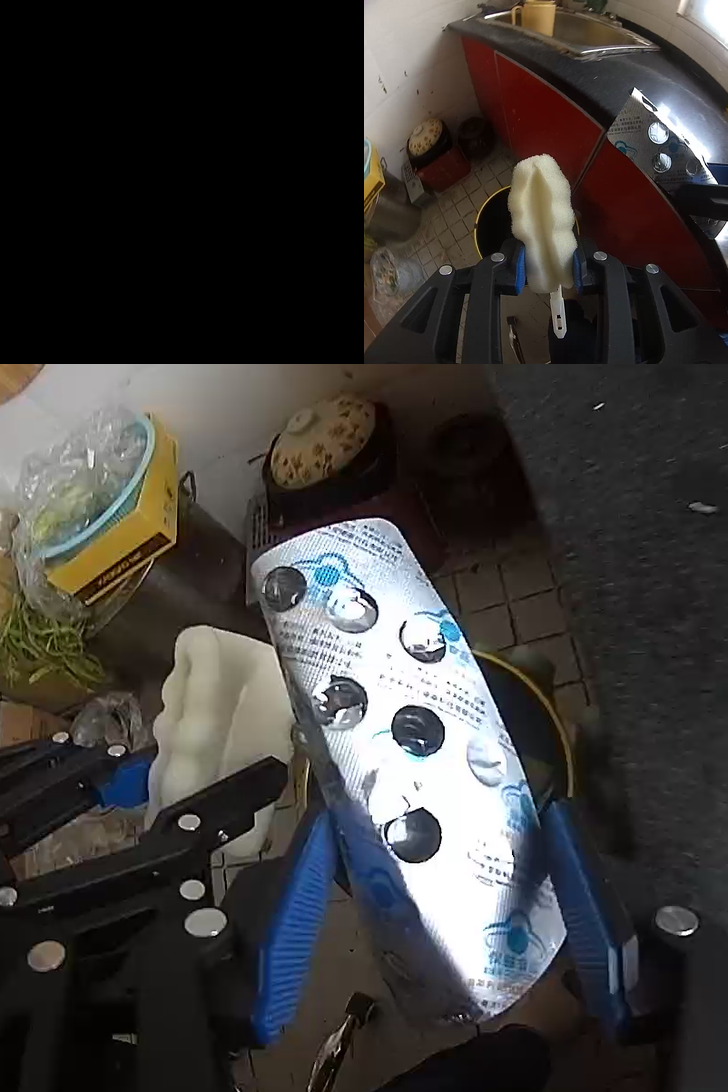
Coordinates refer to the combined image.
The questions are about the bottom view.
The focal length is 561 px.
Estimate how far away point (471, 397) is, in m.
1.02
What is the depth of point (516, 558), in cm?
109.6
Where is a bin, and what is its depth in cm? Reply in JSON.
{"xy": [530, 710], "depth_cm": 47.1}
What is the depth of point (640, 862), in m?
0.15
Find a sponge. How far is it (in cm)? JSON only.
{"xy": [217, 704], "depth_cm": 17.1}
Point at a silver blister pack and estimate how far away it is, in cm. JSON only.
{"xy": [412, 739], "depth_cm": 11.3}
